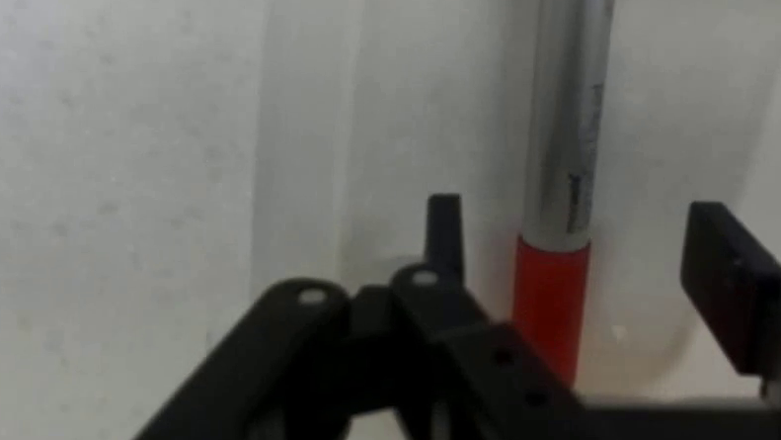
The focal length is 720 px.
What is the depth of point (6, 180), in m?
0.19
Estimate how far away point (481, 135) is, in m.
0.19
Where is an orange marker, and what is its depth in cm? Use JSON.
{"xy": [570, 81], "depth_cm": 17.4}
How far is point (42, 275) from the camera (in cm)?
19.9
